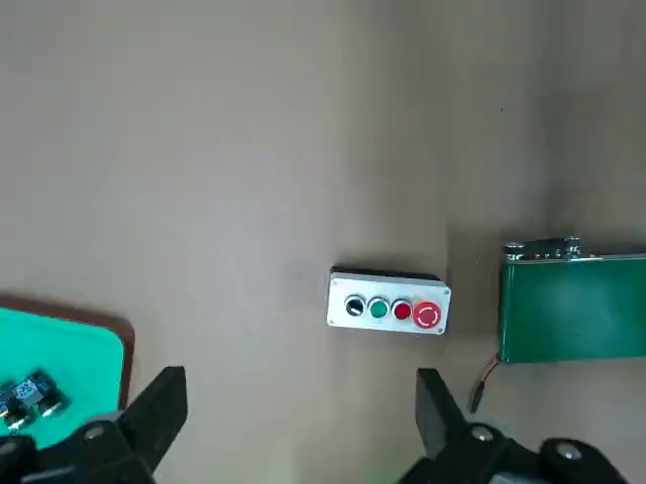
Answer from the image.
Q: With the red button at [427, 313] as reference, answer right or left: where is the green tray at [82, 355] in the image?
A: left
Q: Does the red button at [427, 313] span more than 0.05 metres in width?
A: no
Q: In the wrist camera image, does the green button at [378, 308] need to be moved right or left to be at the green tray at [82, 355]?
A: left
